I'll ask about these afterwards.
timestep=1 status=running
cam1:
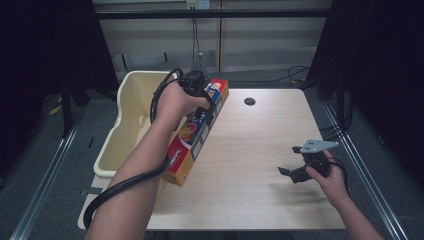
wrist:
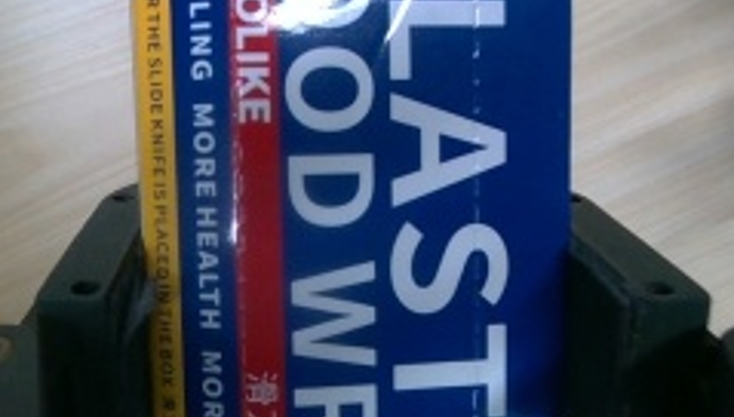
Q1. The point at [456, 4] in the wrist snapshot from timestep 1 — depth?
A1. ~8.2cm.

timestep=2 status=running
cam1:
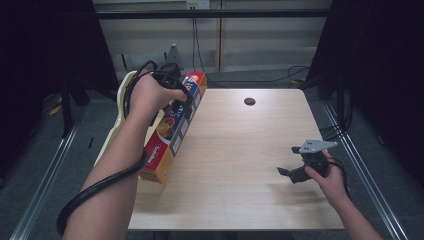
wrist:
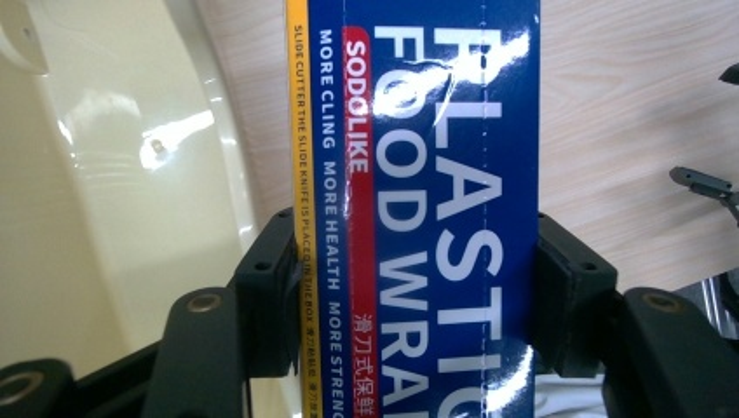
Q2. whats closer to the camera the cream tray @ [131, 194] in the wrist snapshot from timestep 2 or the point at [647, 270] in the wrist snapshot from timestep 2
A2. The cream tray @ [131, 194] in the wrist snapshot from timestep 2.

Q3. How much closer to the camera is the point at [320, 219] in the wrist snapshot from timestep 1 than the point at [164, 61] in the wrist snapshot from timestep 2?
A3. 22.3cm.

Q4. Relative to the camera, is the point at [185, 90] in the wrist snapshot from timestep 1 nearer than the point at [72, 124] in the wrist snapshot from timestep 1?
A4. Yes.

